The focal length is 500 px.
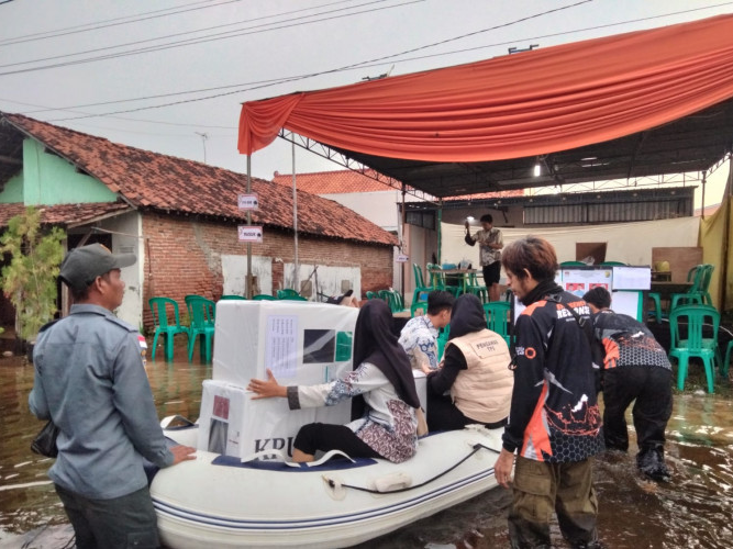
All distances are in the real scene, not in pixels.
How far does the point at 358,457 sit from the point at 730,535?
2197 millimetres

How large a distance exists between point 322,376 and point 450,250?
33.3 ft

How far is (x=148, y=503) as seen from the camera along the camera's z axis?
2.15 m

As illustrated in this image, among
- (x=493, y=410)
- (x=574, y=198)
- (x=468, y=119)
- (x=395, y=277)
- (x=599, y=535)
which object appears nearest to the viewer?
(x=599, y=535)

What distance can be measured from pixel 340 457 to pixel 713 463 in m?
3.10

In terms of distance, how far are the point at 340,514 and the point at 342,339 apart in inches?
38.0

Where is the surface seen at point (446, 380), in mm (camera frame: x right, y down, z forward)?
(547, 721, 3429)

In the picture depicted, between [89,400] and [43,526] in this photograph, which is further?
[43,526]

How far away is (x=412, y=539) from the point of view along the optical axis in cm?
297

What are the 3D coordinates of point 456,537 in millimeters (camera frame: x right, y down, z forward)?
(534, 1557, 2980)

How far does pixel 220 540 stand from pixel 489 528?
63.7 inches

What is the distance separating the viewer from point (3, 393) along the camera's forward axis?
6605 mm

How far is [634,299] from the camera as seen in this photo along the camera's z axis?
580 centimetres

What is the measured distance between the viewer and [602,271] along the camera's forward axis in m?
5.92

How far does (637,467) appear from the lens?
381 cm

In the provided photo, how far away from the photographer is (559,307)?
2230 mm

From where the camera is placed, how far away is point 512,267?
2.36m

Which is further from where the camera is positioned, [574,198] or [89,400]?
[574,198]

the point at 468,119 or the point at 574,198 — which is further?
the point at 574,198

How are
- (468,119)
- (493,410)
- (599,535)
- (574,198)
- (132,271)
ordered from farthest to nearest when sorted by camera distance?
(574,198), (132,271), (468,119), (493,410), (599,535)

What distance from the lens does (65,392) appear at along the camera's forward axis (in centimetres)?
200

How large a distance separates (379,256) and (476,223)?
509 centimetres

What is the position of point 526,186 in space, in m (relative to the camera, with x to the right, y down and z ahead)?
(4.54, -2.51, 14.24)
